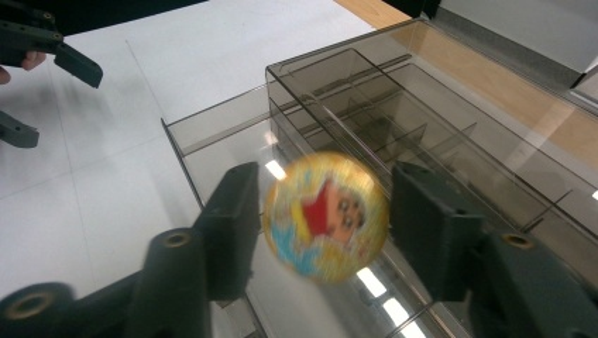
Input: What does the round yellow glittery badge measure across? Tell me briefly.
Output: Close to 3 centimetres.
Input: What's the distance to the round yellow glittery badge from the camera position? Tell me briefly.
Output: The round yellow glittery badge sits about 9 centimetres away.
